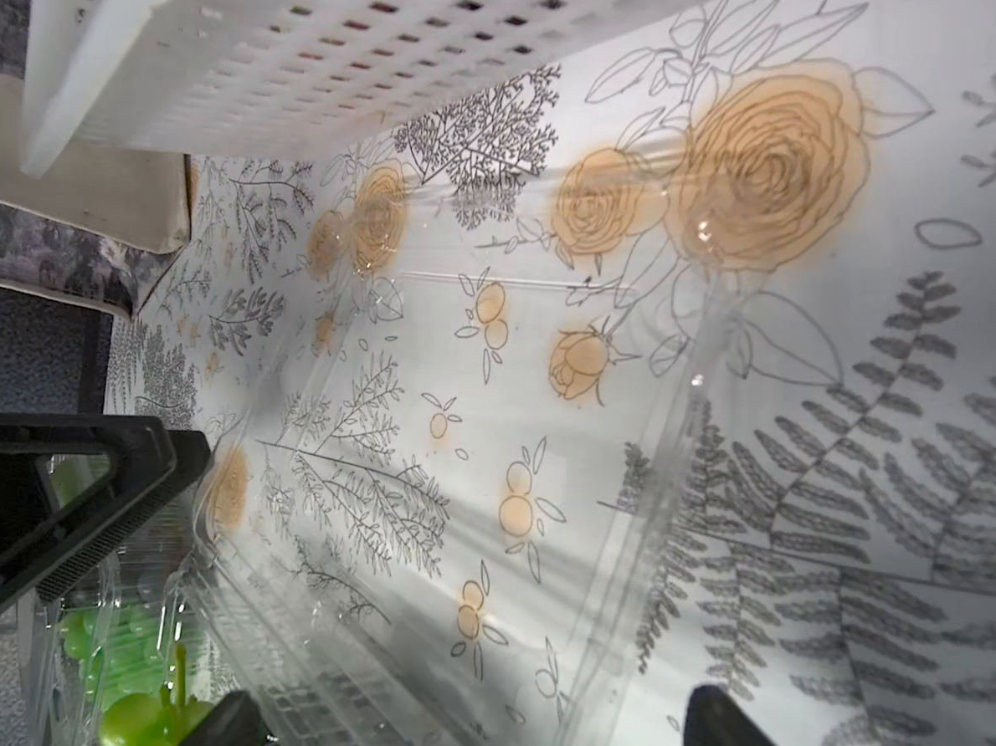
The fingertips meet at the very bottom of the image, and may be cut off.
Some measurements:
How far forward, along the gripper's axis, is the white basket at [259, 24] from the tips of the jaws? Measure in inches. ~2.9 inches.
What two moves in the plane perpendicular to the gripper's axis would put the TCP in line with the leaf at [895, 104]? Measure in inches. Right: 3.0 inches / up: 3.4 inches.
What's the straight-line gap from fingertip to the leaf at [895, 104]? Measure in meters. ~0.127 meters.
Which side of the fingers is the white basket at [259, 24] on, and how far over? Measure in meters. Left: 0.044 meters.
